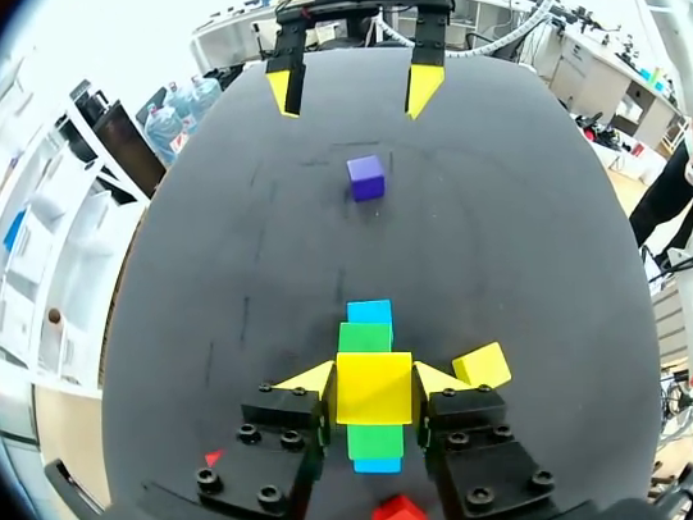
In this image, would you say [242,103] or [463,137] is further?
[242,103]

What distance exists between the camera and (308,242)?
0.253m

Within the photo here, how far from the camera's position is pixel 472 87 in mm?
355

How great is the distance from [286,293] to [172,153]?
77.17 inches

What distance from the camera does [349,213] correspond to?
262 millimetres

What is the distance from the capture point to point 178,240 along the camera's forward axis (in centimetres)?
28.0

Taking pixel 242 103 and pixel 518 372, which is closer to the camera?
pixel 518 372

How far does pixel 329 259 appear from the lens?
0.242 m

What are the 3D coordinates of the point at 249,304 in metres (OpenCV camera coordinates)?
(-0.089, 0.040, 0.233)

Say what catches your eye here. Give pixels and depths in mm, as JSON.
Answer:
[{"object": "yellow cube", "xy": [374, 387], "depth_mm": 101}, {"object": "green cubes", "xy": [364, 336], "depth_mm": 150}]

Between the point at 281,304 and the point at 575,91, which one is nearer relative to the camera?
the point at 281,304

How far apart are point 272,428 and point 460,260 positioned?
0.208m

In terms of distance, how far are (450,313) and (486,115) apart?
303 millimetres

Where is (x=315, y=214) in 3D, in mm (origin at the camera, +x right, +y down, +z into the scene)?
(-31, -45, 266)

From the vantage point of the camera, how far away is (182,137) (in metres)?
1.575

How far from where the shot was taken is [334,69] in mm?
421

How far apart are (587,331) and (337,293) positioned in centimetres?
24.4

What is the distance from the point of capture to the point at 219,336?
22.2 cm
